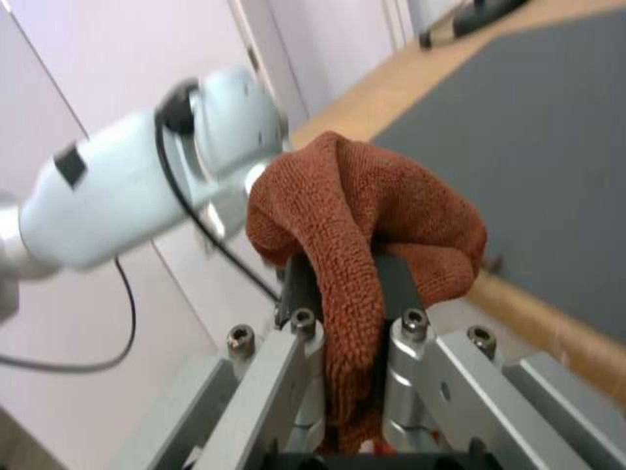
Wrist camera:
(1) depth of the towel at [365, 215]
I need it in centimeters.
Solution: 12.9 cm
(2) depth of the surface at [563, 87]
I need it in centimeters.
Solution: 35.9 cm
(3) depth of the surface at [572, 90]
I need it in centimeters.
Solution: 34.8 cm
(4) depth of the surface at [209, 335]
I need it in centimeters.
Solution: 106.5 cm
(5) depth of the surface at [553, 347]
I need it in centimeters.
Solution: 19.5 cm
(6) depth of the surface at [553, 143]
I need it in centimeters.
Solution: 30.1 cm
